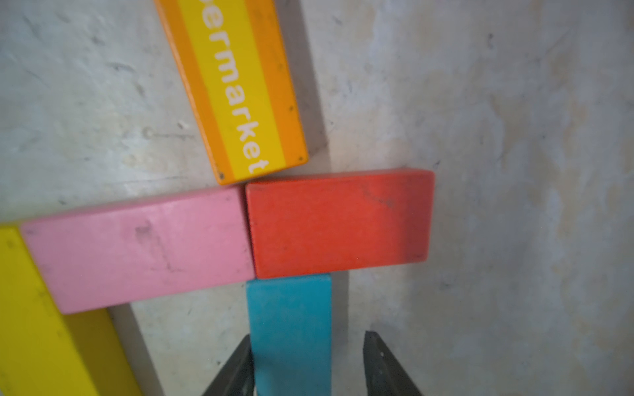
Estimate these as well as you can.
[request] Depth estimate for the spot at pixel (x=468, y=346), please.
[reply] 0.107 m
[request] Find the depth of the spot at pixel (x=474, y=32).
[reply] 0.072 m
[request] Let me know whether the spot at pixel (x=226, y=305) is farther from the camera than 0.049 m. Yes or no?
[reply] Yes
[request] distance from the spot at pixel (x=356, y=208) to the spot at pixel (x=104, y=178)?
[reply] 0.081 m
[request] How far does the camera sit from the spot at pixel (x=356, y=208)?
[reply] 0.068 m
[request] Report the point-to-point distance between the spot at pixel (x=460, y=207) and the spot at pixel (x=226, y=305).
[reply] 0.099 m
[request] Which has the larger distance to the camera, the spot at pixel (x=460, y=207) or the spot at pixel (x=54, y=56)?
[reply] The spot at pixel (x=460, y=207)
